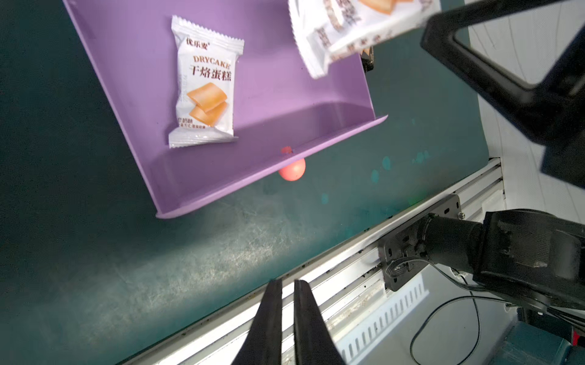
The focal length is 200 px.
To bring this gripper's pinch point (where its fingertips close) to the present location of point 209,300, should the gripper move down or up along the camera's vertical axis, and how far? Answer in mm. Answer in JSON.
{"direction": "down", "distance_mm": 49}

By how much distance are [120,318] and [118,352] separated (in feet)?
0.076

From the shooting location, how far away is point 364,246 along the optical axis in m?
0.259

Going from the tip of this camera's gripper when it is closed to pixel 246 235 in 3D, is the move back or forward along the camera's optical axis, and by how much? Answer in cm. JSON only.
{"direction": "forward", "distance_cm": 9.7}

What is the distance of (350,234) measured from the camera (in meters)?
0.249

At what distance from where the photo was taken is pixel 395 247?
27.3cm

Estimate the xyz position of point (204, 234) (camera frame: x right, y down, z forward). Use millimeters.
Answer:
(-73, 45, 176)

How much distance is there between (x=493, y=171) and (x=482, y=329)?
29.3 cm

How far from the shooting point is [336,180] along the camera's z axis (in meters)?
0.240

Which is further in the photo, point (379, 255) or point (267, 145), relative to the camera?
point (379, 255)

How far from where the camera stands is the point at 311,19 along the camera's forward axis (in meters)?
0.128

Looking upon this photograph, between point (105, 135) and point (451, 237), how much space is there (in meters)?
0.378

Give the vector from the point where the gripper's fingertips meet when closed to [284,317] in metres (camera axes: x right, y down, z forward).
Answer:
(-0.005, 0.080, 0.110)

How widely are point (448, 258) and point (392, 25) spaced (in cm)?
27.7

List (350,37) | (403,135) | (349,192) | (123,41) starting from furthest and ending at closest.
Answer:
1. (403,135)
2. (349,192)
3. (123,41)
4. (350,37)

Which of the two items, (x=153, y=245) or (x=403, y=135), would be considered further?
(x=403, y=135)

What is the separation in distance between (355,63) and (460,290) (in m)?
0.399

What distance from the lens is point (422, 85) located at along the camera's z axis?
12.44 inches

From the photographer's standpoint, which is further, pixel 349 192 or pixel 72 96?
pixel 349 192

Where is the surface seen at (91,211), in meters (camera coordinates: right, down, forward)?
(-0.138, 0.022, 0.143)

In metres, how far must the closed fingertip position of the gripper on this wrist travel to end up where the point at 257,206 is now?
0.109

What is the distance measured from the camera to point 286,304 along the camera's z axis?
0.208 m

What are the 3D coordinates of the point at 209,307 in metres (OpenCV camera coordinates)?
(-0.069, 0.105, 0.177)

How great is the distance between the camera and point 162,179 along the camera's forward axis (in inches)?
6.20

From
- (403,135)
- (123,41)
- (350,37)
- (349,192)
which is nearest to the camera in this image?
(350,37)

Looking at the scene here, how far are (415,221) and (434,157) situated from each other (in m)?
0.112

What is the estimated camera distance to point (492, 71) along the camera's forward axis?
0.342 ft
